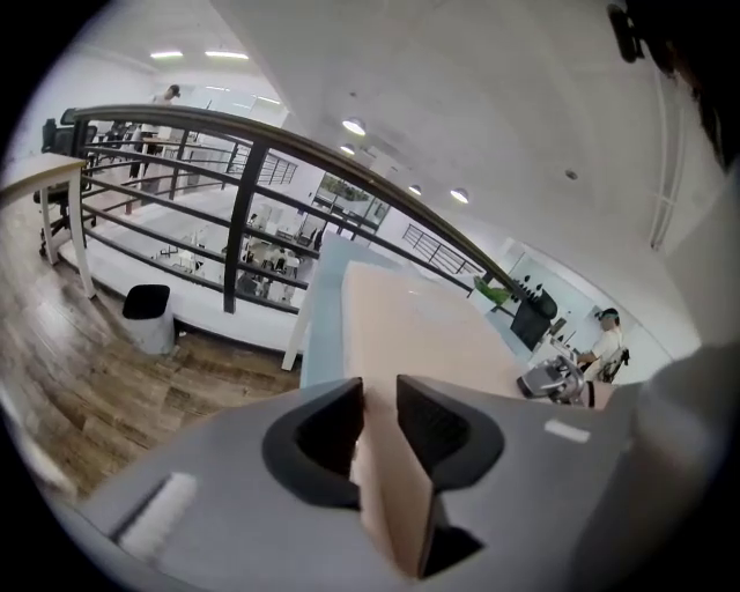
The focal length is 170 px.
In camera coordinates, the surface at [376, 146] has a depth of 4.29m.
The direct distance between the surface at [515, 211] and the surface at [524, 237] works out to 0.61m.
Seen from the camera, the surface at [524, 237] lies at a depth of 2.92m.
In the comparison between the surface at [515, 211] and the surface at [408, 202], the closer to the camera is the surface at [408, 202].
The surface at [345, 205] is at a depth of 6.25m.
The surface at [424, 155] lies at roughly 3.90m from the camera.
